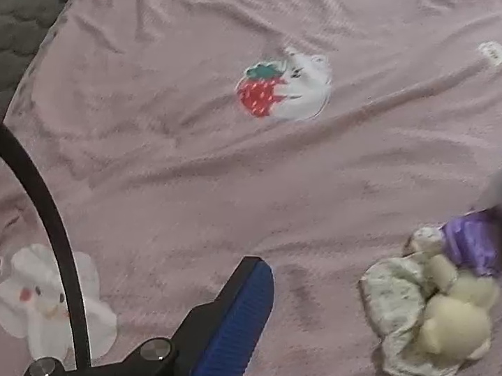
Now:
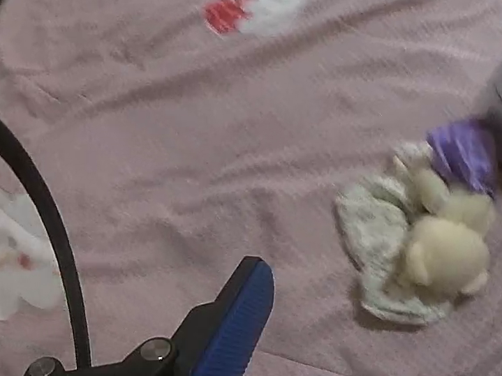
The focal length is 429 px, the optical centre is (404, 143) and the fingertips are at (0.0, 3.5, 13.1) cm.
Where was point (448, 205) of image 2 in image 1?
[457, 286]
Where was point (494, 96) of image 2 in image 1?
[500, 195]
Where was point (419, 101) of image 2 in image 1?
[434, 188]
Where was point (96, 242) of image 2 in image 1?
[143, 303]
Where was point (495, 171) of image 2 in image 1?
[499, 255]
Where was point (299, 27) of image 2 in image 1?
[325, 115]
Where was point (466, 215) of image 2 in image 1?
[472, 295]
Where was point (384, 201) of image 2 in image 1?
[403, 280]
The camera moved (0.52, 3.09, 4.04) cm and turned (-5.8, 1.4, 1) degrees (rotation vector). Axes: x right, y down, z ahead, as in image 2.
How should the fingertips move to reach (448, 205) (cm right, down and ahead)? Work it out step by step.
In image 1: (457, 286)
Lens distortion: too large to triangulate
Estimated depth: about 23.2 cm
Right of the camera = (x - centre x) * depth / focal length = (448 - 404) * 23.2 / 429 = 2.4 cm
Down from the camera = (y - centre y) * depth / focal length = (205 - 143) * 23.2 / 429 = 3.4 cm
From the fingertips = (right, down, depth) - fingertips = (2.4, 3.4, 23.2) - (0.0, 3.5, 13.1) = (2.4, -0.1, 10.1) cm
Between the fingers? no
